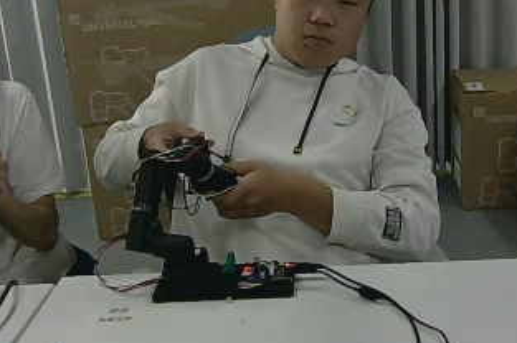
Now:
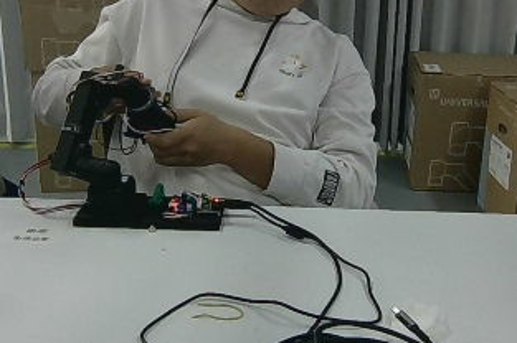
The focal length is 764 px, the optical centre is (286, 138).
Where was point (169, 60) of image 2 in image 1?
[225, 122]
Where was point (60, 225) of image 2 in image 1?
[140, 302]
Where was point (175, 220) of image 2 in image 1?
[250, 289]
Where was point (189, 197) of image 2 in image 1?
[260, 264]
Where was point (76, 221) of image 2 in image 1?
[155, 298]
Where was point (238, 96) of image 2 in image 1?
[296, 152]
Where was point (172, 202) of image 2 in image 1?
[245, 270]
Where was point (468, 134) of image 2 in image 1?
out of view
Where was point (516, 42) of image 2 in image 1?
out of view
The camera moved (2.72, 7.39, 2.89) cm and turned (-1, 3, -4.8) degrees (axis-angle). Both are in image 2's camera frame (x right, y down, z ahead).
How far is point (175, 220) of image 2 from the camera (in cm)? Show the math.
Match in image 1: (250, 289)
Lens distortion: small
With the camera's turn undone = (250, 289) rotated by (1, -3, 4.8) degrees = (198, 271)
Disparity in y = 271 - 220 = 51 px
Pixels from centre = 271 - 138 = 133 px
Depth = (focal length · move down - pixels from centre · move ahead) / disparity = (764 · 7.39 - 133 · 2.89) / 51 = (5645.96 - 384.37) / 51 = 5261.59 / 51 = 103.2 cm
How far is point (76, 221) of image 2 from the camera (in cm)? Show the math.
Match in image 1: (155, 298)
Lens distortion: small
With the camera's turn undone = (155, 298) rotated by (1, -3, 4.8) degrees = (101, 273)
Disparity in y = 273 - 221 = 52 px
Pixels from centre = 273 - 138 = 135 px
Depth = (focal length · move down - pixels from centre · move ahead) / disparity = (764 · 7.39 - 135 · 2.89) / 52 = (5645.96 - 390.15) / 52 = 5255.81 / 52 = 101.1 cm
